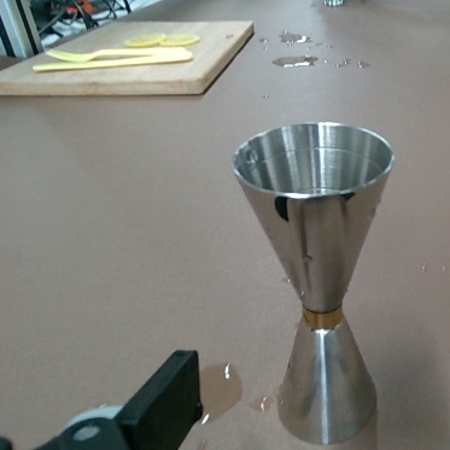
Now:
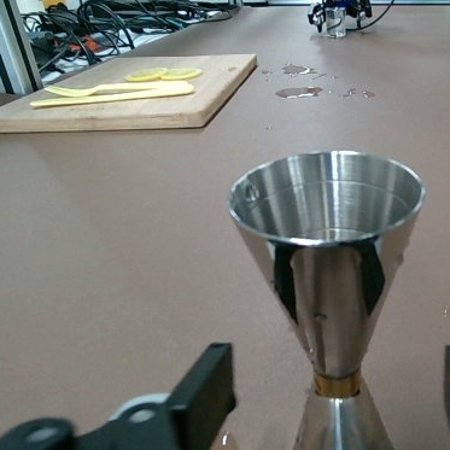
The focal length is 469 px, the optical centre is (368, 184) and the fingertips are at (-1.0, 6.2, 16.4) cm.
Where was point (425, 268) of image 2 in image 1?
[408, 230]
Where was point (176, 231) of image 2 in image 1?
[179, 192]
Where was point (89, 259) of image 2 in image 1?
[99, 216]
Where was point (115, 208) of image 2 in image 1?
[120, 169]
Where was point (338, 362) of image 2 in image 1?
[322, 297]
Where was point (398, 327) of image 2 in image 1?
[381, 280]
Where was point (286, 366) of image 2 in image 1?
[280, 310]
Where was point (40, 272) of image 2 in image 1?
[53, 226]
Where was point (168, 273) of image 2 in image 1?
[172, 229]
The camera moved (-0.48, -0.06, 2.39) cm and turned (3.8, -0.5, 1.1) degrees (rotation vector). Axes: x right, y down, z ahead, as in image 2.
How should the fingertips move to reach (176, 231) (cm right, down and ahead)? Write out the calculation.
Match in image 1: (179, 192)
Lens distortion: small
With the camera's turn undone = (179, 192) rotated by (-3.8, 0.5, -1.1) degrees = (184, 227)
Disparity in x = 184 − 176 = 8 px, too small to triangulate
Estimated depth ≈ 31.2 cm
Right of the camera = (x − centre x) × depth ÷ focal length = (176 − 368) × 31.2 ÷ 469 = -12.8 cm
Down from the camera = (y − centre y) × depth ÷ focal length = (231 − 184) × 31.2 ÷ 469 = 3.1 cm
From the fingertips = (right, down, depth) − fingertips = (-12.8, 3.1, 31.2) − (-1.0, 6.2, 16.4) = (-11.8, -3.1, 14.8) cm
Between the fingers? no
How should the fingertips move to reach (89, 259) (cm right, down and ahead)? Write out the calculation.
Match in image 1: (99, 216)
Lens distortion: small
With the camera's turn undone = (99, 216) rotated by (-3.8, 0.5, -1.1) degrees = (103, 252)
Disparity in x = 103 − 89 = 14 px
Pixels from centre = 103 − 368 = -265 px
Depth = (focal length × move right − pixels from centre × move ahead) ÷ disparity = (469 × (-0.48) − (-265) × 2.39) ÷ 14 = (-225.12 − (-633.35)) ÷ 14 = 408.23 ÷ 14 = 29.2 cm
Right of the camera ≈ -17.6 cm
Down from the camera ≈ 4.7 cm
From the fingertips = (right, down, depth) − fingertips = (-17.6, 4.7, 29.2) − (-1.0, 6.2, 16.4) = (-16.6, -1.5, 12.8) cm
Between the fingers? no
